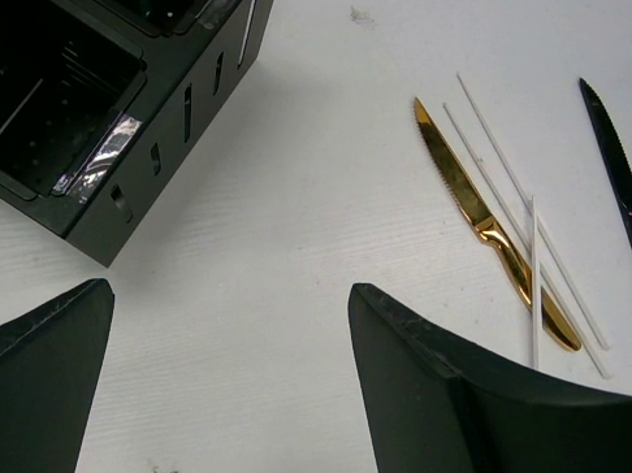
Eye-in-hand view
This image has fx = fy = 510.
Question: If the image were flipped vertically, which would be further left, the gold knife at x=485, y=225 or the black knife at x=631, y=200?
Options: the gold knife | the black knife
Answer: the gold knife

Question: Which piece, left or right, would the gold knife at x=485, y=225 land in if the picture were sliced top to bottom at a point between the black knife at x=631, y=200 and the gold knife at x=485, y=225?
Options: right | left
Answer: left

